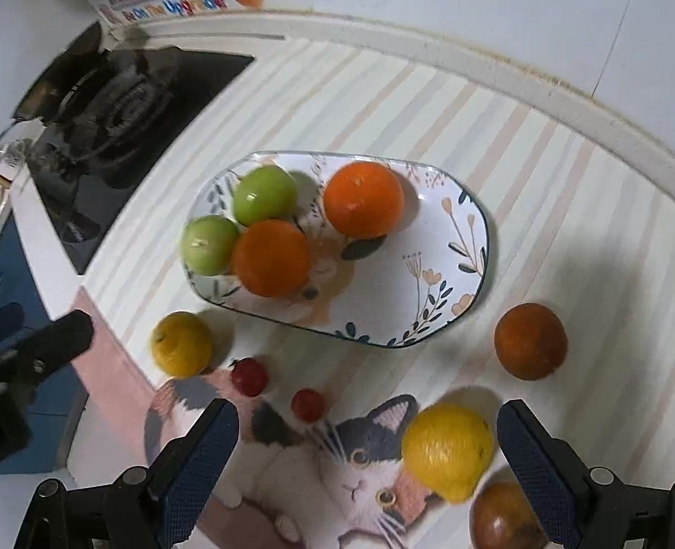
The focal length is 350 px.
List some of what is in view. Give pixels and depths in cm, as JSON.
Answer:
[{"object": "brownish fruit", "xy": [507, 521], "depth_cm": 16.0}, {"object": "floral oval plate", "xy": [442, 240], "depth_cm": 27.9}, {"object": "yellow lemon", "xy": [182, 343], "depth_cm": 26.4}]

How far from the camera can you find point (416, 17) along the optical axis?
0.315m

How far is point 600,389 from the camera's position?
0.214 m

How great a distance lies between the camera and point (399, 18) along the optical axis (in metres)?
0.330

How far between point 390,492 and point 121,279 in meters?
0.378

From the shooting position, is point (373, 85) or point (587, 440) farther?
point (373, 85)

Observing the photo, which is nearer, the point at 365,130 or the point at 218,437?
the point at 218,437

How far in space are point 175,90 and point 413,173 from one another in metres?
0.443

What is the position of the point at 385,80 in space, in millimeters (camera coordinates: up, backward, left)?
(235, -370, -52)

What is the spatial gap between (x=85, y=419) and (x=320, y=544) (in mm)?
1661

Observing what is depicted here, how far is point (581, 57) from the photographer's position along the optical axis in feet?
0.727

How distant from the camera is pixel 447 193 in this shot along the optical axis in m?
0.277

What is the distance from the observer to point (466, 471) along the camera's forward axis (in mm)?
179

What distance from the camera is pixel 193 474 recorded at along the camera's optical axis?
7.9 cm

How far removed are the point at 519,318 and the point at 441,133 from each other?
0.209 m

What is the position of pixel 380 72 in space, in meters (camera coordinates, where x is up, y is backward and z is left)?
(0.252, -0.377, -0.048)

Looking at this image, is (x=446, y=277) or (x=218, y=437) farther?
(x=446, y=277)

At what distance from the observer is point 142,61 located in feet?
1.561
